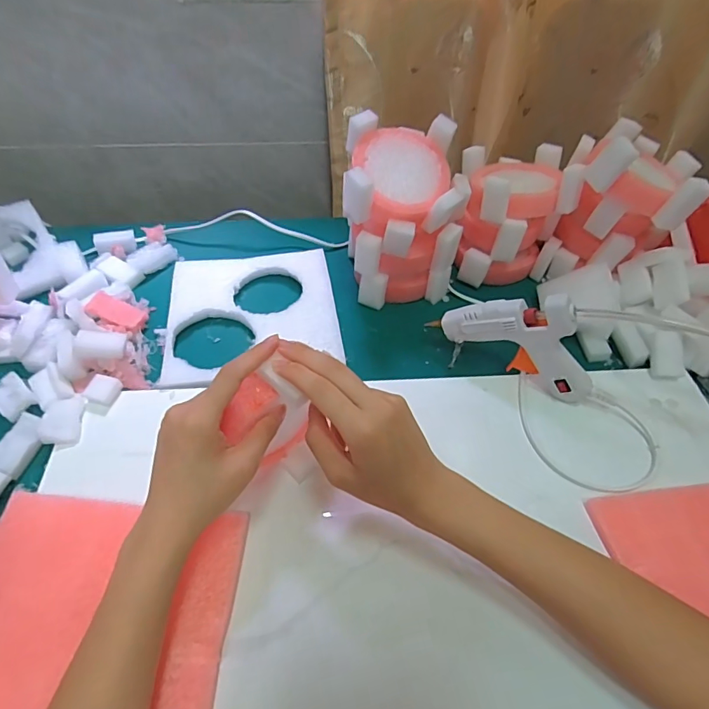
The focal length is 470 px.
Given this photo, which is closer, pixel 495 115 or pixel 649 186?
pixel 649 186

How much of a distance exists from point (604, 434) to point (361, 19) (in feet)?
1.800

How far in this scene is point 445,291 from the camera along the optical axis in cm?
54.3

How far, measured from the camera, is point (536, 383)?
0.457 m

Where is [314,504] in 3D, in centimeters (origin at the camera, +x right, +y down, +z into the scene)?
(-3.2, 11.9, 37.5)

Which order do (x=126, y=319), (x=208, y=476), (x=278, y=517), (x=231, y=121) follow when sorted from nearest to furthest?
1. (x=208, y=476)
2. (x=278, y=517)
3. (x=126, y=319)
4. (x=231, y=121)

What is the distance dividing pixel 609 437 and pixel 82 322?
515 mm

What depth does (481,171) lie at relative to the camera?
21.43 inches

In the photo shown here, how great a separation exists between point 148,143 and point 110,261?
0.226 meters

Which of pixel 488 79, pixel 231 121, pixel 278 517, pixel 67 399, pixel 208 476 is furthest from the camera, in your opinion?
pixel 231 121

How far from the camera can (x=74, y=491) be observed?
0.397 meters

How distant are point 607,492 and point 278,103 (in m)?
0.629

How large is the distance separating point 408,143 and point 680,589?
17.22 inches

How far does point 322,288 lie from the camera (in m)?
0.525

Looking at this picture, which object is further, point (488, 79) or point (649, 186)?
point (488, 79)

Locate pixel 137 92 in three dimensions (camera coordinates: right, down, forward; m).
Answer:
(-0.288, -0.348, 0.627)

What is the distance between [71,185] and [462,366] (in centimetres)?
63.6

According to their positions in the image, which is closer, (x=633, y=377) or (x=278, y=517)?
(x=278, y=517)

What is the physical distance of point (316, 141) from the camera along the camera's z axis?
700mm

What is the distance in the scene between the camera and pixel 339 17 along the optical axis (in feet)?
1.853

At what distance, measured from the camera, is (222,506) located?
0.959ft

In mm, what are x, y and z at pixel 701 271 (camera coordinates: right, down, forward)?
(349, -84, 476)

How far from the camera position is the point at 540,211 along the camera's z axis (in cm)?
51.2
